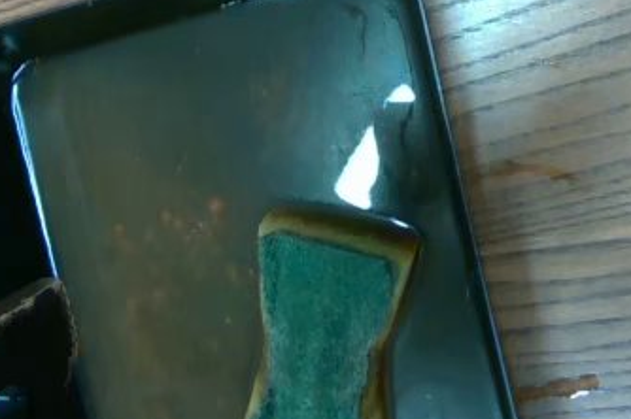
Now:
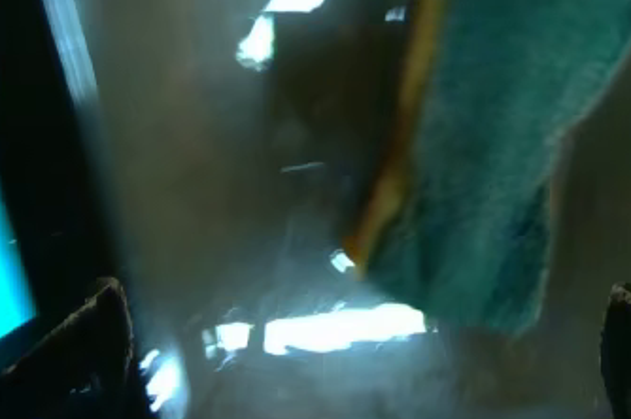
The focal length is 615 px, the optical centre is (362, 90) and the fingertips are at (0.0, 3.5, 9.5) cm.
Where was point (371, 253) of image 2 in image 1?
out of view
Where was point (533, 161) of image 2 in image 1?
[337, 376]
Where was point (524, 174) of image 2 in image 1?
[332, 387]
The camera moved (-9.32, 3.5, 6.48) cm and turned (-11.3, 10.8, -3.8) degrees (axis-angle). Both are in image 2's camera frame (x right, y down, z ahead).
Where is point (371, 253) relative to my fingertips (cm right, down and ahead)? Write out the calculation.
Match in image 1: out of view, so can't triangulate
Depth by eye ≈ 16.8 cm
Right of the camera = (x - centre x) * depth / focal length = (371 - 362) * 16.8 / 615 = 0.2 cm
Down from the camera = (y - centre y) * depth / focal length = (253 - 90) * 16.8 / 615 = 4.5 cm
From the fingertips = (right, down, depth) - fingertips = (0.2, 4.5, 16.8) - (0.0, 3.5, 9.5) = (0.2, 1.0, 7.3) cm
Would closing now pinch that exact spot? no
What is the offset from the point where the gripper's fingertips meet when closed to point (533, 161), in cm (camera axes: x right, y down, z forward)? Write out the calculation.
Match in image 1: (337, 376)
Lens distortion: small
Without the rotation = (337, 376) rotated by (11.3, -10.8, 3.8) degrees = (210, 239)
Disparity in x = 210 - 533 = -323 px
Pixels from centre = 210 - 362 = -152 px
Depth = (focal length * move right - pixels from centre * move ahead) / disparity = (615 * (-9.32) - (-152) * 6.48) / (-323) = (-5731.8 - (-984.96)) / (-323) = -4746.84 / (-323) = 14.7 cm
Right of the camera = (x - centre x) * depth / focal length = (533 - 362) * 14.7 / 615 = 4.1 cm
Down from the camera = (y - centre y) * depth / focal length = (161 - 90) * 14.7 / 615 = 1.7 cm
From the fingertips = (right, down, depth) - fingertips = (4.1, 1.7, 14.7) - (0.0, 3.5, 9.5) = (4.1, -1.8, 5.2) cm
Would closing now pinch that exact spot? no
